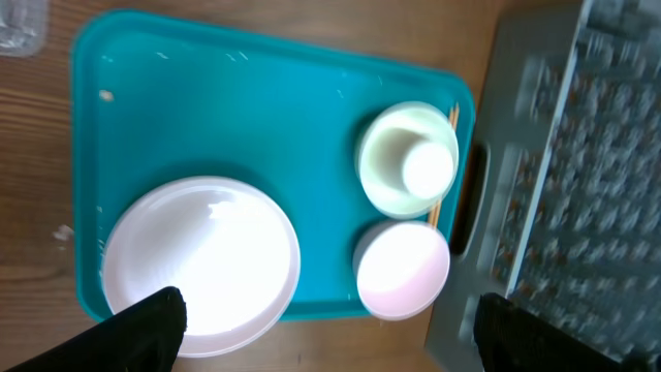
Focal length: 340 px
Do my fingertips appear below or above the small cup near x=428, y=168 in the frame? below
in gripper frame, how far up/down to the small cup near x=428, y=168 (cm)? down 5cm
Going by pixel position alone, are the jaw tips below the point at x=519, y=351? no
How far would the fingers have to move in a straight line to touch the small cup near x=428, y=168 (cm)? 24cm
